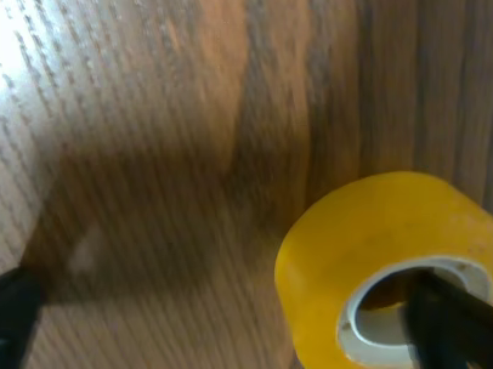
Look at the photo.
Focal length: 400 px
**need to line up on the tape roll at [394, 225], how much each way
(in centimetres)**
Approximately 3.7 cm to the right and 2.3 cm up.

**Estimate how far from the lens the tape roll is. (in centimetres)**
Estimated at 8.1 cm.

